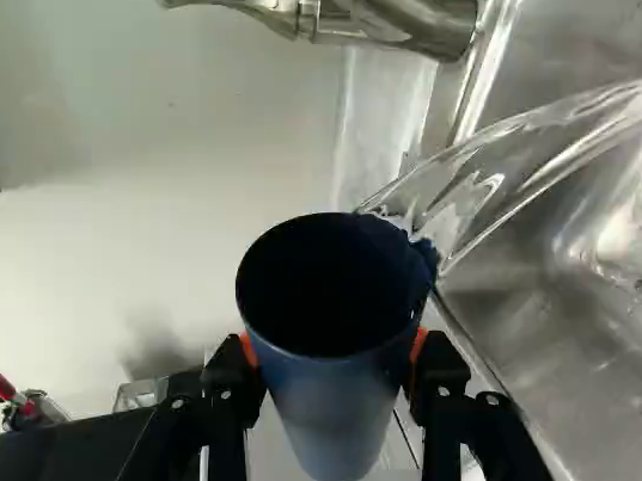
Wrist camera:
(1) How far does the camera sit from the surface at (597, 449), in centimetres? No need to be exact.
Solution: 22
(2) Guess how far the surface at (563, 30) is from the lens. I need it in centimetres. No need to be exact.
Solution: 26
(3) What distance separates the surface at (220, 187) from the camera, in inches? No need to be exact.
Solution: 17
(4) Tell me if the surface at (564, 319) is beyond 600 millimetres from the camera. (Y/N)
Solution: N.
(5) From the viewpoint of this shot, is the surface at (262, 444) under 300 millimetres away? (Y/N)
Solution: N.
